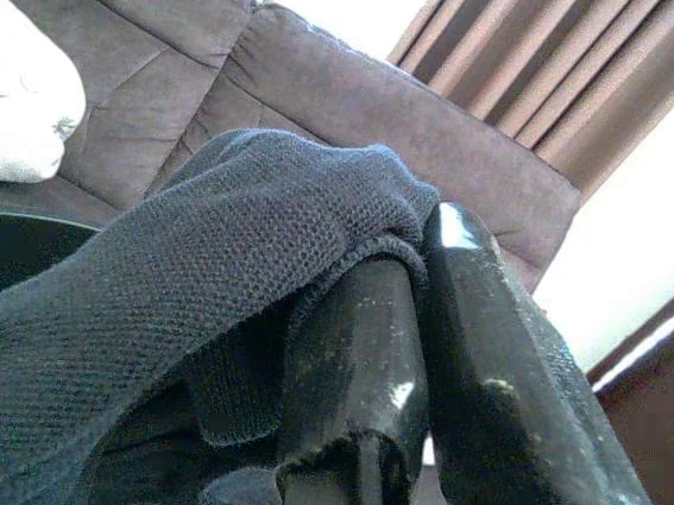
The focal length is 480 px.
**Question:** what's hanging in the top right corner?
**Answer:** it's a brown pleated curtain.

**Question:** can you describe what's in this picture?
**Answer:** a dark knitted garment is draped over a shiny black gripper finger, with a brownish couch and a curtain behind it.

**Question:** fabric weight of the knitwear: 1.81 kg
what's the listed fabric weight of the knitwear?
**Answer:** 1.81 kg

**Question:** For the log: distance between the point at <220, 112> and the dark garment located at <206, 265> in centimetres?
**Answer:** 86.4 centimeters.

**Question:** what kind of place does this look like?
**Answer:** a living room

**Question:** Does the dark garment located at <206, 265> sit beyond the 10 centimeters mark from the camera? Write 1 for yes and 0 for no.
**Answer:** 0

